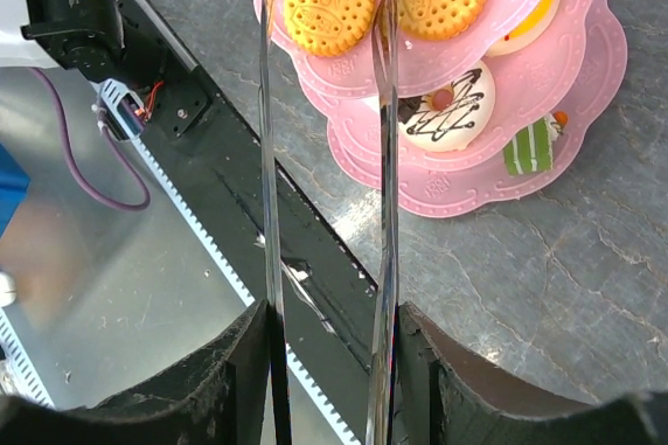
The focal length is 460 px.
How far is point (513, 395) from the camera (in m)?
0.07
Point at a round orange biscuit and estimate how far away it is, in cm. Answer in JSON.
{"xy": [329, 8], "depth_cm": 23.2}
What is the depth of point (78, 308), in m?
0.61
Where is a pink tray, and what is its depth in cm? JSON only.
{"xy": [345, 76], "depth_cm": 23.6}
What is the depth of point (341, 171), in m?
0.46
